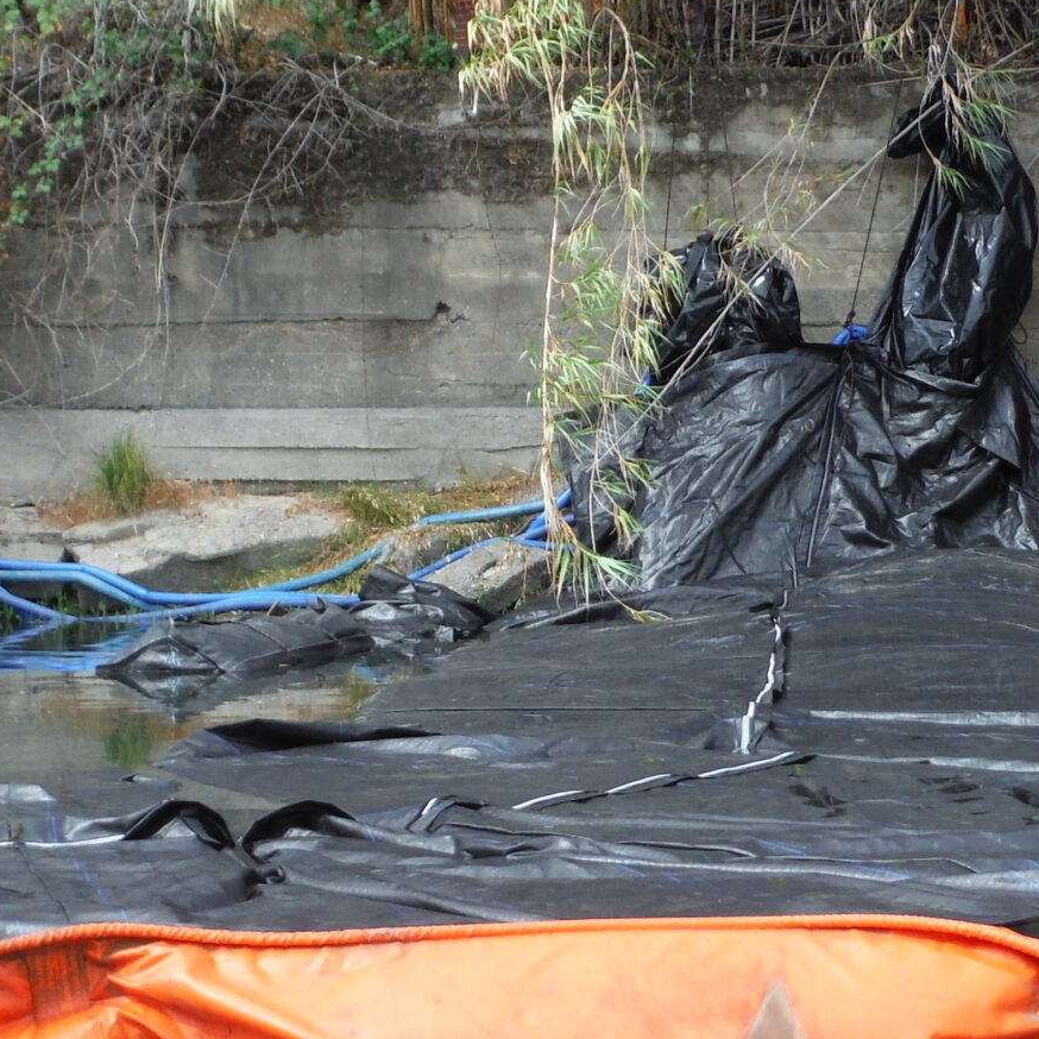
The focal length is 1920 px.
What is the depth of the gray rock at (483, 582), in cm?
558.2
